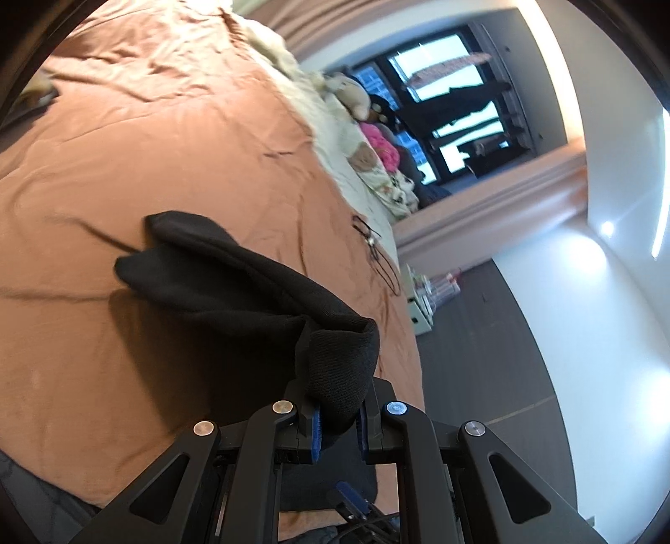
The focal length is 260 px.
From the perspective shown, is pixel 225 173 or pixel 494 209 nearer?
pixel 225 173

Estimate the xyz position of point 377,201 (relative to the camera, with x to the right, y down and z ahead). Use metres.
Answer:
(0.274, -0.594, 1.663)

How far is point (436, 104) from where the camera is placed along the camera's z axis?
4.747 feet

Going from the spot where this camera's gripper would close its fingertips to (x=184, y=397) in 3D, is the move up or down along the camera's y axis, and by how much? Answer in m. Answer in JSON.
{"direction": "down", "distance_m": 0.080}

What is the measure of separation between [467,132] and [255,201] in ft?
6.457

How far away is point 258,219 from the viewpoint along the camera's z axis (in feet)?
1.545

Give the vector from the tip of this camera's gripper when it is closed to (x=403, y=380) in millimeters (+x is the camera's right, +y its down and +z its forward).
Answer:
(225, 274, 672)

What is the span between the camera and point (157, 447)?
0.544 feet

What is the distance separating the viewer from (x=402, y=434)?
66mm

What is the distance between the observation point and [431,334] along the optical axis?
6.116ft

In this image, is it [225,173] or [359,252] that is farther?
[359,252]

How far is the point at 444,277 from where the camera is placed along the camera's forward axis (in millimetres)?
1898

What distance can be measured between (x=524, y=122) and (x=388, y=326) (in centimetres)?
223.5

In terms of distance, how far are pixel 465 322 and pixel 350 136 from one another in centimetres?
153.4

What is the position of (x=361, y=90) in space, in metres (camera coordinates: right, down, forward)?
(0.155, -1.235, 1.252)

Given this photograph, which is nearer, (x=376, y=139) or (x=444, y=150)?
(x=376, y=139)

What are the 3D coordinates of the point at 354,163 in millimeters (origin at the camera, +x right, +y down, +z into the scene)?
(119, -817, 1544)

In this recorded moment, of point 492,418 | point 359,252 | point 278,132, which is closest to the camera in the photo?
point 278,132

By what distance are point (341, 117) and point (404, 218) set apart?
847 mm

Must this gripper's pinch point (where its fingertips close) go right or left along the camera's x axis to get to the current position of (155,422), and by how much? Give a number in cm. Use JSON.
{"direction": "left", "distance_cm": 17.6}

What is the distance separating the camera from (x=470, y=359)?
61.11 inches

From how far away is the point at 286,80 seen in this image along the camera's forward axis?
0.746 metres

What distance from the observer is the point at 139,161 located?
25.8 cm

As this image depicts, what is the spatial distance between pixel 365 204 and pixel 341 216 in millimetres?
554

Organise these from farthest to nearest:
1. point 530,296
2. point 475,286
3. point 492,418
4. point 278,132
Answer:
1. point 475,286
2. point 530,296
3. point 492,418
4. point 278,132

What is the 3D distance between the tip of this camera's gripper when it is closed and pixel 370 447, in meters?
0.069

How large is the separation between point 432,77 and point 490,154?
0.805 metres
